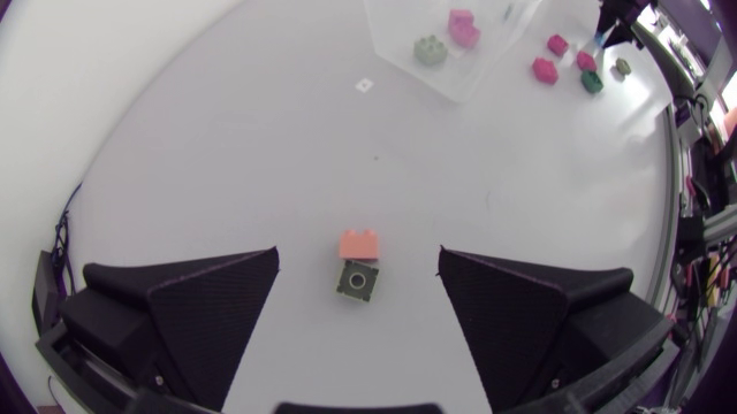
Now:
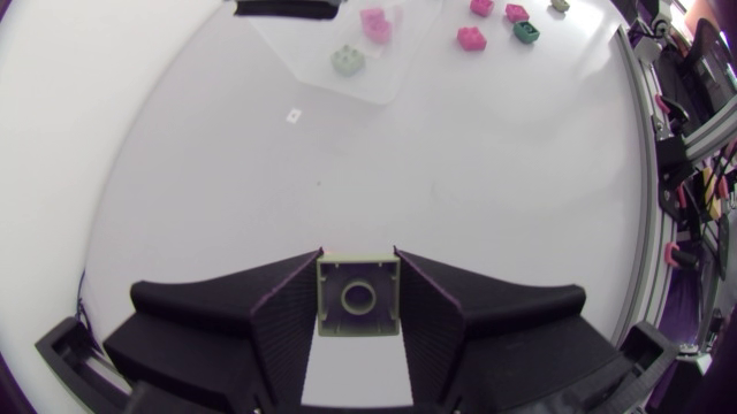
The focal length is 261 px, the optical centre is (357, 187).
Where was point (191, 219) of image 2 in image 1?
[222, 156]
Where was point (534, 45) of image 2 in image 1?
[595, 96]
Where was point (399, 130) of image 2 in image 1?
[466, 130]
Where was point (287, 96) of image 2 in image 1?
[361, 64]
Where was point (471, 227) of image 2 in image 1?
[512, 242]
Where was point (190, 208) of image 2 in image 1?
[224, 145]
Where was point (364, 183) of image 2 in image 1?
[422, 170]
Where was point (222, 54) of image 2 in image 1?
[299, 9]
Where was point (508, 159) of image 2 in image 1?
[556, 189]
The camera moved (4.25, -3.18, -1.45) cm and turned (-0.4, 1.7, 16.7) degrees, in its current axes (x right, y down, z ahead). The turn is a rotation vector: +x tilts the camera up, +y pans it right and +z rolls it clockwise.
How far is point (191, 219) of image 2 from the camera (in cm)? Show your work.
Match in image 1: (222, 156)
Lens distortion: too large to triangulate
Depth ≈ 29.2 cm
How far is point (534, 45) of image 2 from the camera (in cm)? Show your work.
Match in image 1: (595, 96)
Lens distortion: too large to triangulate
Depth ≈ 29.4 cm
